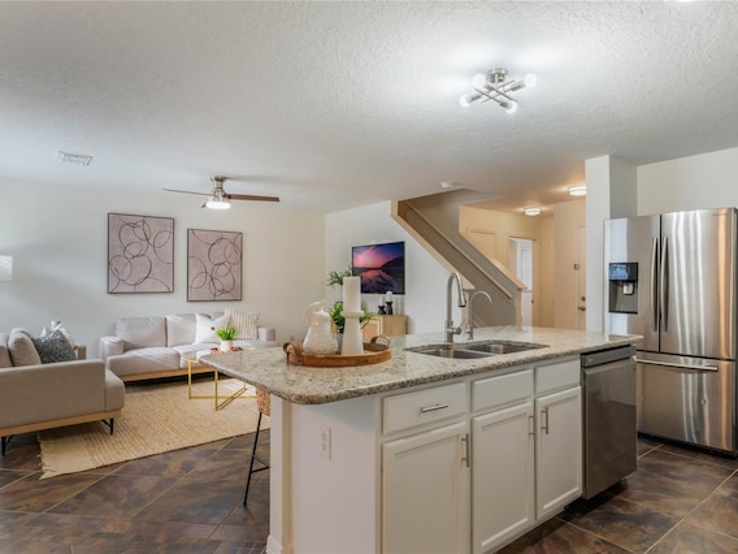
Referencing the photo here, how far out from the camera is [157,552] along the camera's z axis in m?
2.19

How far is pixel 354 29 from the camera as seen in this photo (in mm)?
1987

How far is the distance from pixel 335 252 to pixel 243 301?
1681 mm

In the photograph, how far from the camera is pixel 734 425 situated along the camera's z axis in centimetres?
313

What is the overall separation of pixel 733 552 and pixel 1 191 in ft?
23.1

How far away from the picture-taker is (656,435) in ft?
11.6

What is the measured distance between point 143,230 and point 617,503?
6021mm

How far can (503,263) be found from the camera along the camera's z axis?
796 centimetres

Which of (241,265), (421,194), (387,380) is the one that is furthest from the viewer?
(241,265)

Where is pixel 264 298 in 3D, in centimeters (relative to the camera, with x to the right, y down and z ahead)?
(-166, 34, 714)

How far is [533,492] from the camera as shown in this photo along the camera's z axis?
216cm

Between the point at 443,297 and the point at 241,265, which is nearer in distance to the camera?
the point at 443,297

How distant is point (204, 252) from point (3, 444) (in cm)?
350

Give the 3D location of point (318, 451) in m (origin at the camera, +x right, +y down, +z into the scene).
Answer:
(-0.20, 0.72, 1.84)

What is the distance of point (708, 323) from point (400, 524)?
2.97 metres

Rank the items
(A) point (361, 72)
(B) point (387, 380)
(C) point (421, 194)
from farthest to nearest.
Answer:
1. (C) point (421, 194)
2. (A) point (361, 72)
3. (B) point (387, 380)

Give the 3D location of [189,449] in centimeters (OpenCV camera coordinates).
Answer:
(-140, 134, 351)

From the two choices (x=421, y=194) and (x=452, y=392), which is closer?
(x=452, y=392)

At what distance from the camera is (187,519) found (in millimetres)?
2478

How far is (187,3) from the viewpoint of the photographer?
1.83 m

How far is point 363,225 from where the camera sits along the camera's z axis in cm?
691

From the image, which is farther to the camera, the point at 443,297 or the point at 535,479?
the point at 443,297

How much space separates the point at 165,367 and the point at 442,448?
462cm
